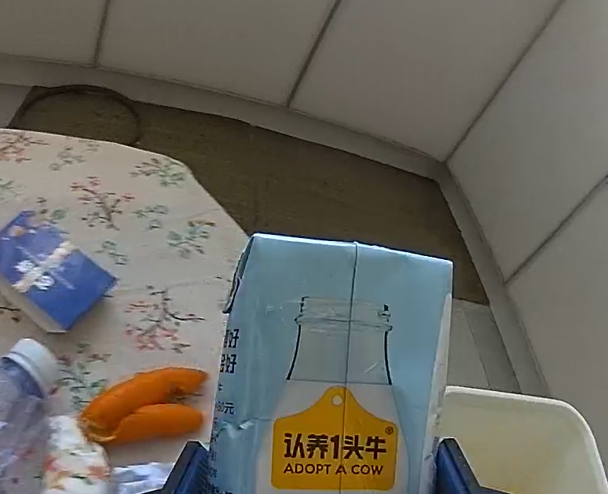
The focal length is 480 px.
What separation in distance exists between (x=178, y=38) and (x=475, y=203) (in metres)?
0.696

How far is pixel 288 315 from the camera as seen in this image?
99 millimetres

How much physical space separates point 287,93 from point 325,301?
94.4cm

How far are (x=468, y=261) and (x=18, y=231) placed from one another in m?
0.930

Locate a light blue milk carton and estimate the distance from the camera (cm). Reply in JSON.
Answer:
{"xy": [336, 449], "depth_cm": 9.1}

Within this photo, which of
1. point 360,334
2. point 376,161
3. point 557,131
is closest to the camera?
point 360,334

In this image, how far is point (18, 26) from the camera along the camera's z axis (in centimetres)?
76.4

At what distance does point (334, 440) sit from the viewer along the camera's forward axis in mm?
91

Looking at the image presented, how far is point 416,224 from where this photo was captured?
1.043 metres

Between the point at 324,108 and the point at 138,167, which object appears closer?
the point at 138,167

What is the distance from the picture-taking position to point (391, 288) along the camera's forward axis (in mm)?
103

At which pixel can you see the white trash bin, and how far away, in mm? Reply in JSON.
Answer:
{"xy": [576, 488], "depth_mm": 394}

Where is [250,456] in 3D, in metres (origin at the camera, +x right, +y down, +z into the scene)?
(-0.011, 0.041, 0.089)

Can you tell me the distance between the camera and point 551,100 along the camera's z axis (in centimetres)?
83.2

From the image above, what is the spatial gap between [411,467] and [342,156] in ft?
3.454

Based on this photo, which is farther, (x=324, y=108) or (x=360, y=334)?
(x=324, y=108)

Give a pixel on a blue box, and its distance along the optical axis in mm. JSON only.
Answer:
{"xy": [42, 280], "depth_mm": 280}

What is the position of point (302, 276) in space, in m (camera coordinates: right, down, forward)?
(0.000, 0.006, 0.101)

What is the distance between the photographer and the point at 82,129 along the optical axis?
0.849m

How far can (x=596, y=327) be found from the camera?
0.645 meters
